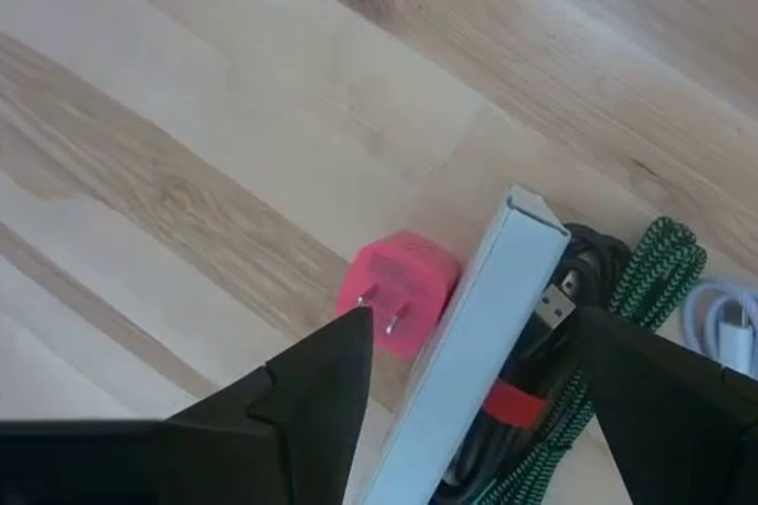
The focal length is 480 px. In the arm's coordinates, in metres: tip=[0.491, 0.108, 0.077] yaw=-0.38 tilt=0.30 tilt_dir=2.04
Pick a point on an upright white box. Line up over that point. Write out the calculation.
Upright white box: at (467, 349)
Going straight down, the gripper lands at: (478, 323)
Error right in the image: about -0.002 m
Error up in the image: about -0.005 m
Image right, in the arm's axes = (cos(yaw), sin(yaw)) = (cos(-0.38), sin(-0.38)) = (0.929, -0.371)
Image up, in the arm's axes = (-sin(yaw), cos(yaw)) = (0.371, 0.929)
Move = error right * image right + error up * image up = -0.002 * (0.929, -0.371) + (-0.005) * (0.371, 0.929) = (-0.004, -0.004) m
Goal = tip + move = (0.491, 0.108) + (-0.004, -0.004) = (0.487, 0.104) m
Length of the move = sqrt((-0.004)^2 + (-0.004)^2) = 0.006 m
Lined up to begin with (within 0.02 m)? 0.006 < 0.02, so yes
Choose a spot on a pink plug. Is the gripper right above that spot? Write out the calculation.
Pink plug: at (398, 290)
Going straight down, the gripper lands at: (478, 323)
Error right in the image: about -0.032 m
Error up in the image: about -0.005 m, after correcting for the viewing angle (in raw pixels, the point is above the landing spot)
Image right, in the arm's axes = (cos(yaw), sin(yaw)) = (cos(-0.38), sin(-0.38)) = (0.929, -0.371)
Image up, in the arm's axes = (-sin(yaw), cos(yaw)) = (0.371, 0.929)
Move = error right * image right + error up * image up = -0.032 * (0.929, -0.371) + (-0.005) * (0.371, 0.929) = (-0.032, 0.007) m
Goal = tip + move = (0.491, 0.108) + (-0.032, 0.007) = (0.459, 0.115) m
Length of the move = sqrt((-0.032)^2 + 0.007^2) = 0.033 m
Lined up (within 0.02 m)? 0.033 >= 0.02, so no
